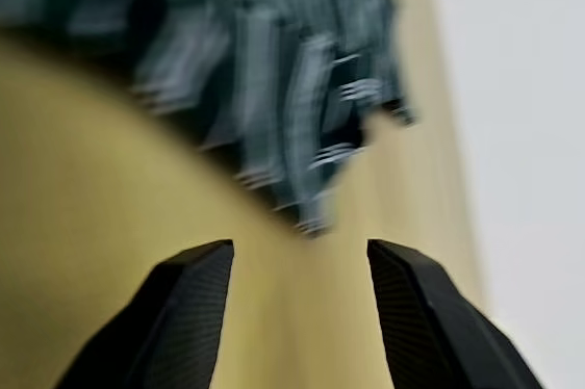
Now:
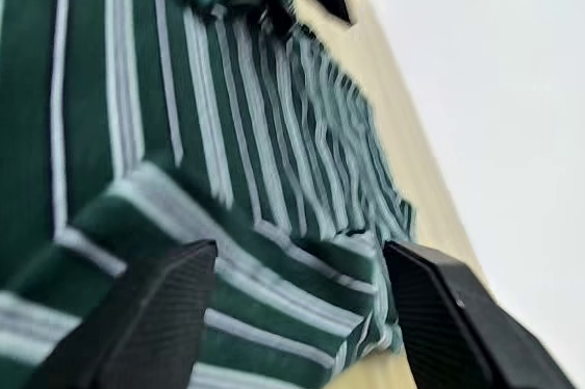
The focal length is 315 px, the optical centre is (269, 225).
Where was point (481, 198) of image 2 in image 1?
[495, 19]
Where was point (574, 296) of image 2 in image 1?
[546, 122]
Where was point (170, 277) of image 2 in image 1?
on the gripper
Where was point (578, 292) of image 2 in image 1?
[551, 119]
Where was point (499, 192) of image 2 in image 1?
[513, 14]
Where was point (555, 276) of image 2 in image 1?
[537, 103]
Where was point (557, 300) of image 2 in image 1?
[531, 125]
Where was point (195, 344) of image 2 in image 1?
on the gripper
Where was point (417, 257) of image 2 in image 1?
on the gripper
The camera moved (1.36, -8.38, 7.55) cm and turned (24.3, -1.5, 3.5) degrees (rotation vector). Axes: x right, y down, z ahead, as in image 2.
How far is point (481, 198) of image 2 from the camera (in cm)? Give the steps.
Match in image 1: (495, 19)
Lens distortion: small
With the camera's turn undone = (495, 19) rotated by (-24.3, 1.5, -3.5) degrees = (462, 163)
Disparity in y = 163 - 198 = -35 px
Pixels from centre = 163 - 225 = -62 px
Depth = (focal length × move down - pixels from centre × move ahead) / disparity = (315 × (-8.38) - (-62) × 7.55) / (-35) = (-2639.7 - (-468.1)) / (-35) = -2171.6 / (-35) = 62.0 cm
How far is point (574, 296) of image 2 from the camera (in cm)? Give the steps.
Match in image 1: (546, 122)
Lens distortion: small
With the camera's turn undone = (546, 122) rotated by (-24.3, 1.5, -3.5) degrees = (542, 242)
Disparity in y = 242 - 296 = -54 px
Pixels from centre = 242 - 225 = 17 px
Depth = (focal length × move down - pixels from centre × move ahead) / disparity = (315 × (-8.38) - 17 × 7.55) / (-54) = (-2639.7 - 128.35) / (-54) = -2768.05 / (-54) = 51.3 cm
